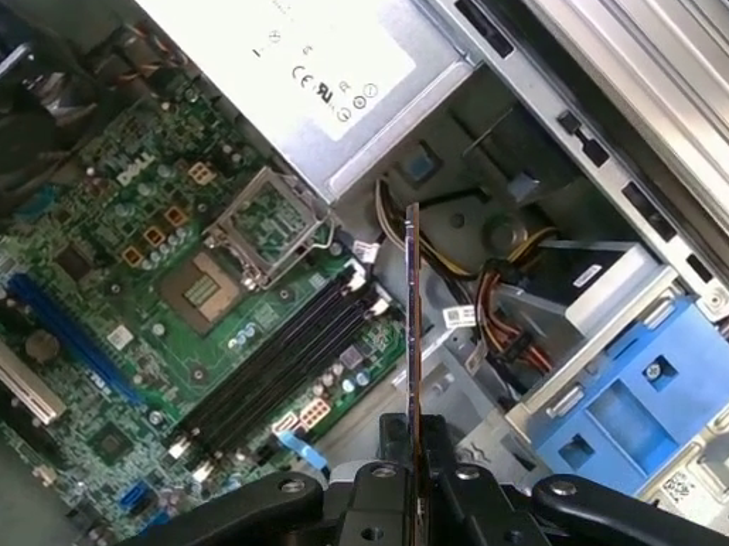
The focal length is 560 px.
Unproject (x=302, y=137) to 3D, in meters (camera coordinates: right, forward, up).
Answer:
(-0.024, 0.211, 0.051)

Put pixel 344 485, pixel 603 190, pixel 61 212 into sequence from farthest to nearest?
pixel 61 212 → pixel 603 190 → pixel 344 485

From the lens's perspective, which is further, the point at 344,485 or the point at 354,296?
the point at 354,296

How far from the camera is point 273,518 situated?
0.100m

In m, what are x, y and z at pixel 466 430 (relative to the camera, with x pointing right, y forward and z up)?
(0.069, 0.377, -0.106)

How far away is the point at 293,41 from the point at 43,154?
15.5 cm

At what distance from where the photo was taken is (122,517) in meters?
0.365

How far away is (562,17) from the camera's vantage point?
361 mm

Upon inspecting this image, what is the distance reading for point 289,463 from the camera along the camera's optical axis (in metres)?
0.374

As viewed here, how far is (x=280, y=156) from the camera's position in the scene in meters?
0.219

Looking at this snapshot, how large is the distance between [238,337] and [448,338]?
134 mm

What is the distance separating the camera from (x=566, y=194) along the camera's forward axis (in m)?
0.285

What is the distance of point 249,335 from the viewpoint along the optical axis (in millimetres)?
352

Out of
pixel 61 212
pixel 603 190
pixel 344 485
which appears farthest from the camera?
pixel 61 212

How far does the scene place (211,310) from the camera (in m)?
0.355

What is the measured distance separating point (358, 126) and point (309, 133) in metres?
0.019

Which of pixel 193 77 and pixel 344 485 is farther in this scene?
pixel 193 77

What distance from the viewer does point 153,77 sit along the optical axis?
0.339 metres

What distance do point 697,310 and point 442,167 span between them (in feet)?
0.629

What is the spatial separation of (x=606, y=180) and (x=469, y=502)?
0.146 meters

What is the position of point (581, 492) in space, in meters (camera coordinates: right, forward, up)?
(0.042, 0.107, -0.042)

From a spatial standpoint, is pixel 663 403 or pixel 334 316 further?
pixel 334 316
